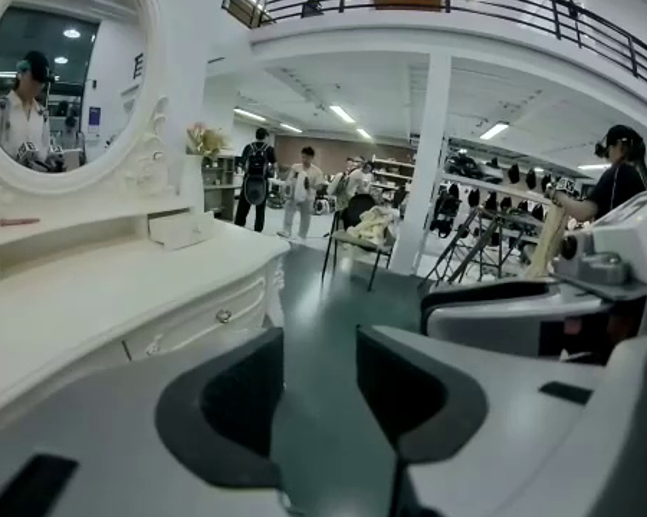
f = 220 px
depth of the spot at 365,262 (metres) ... 2.5
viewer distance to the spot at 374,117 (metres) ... 3.6
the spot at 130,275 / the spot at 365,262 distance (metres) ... 2.3
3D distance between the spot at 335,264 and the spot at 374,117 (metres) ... 3.2
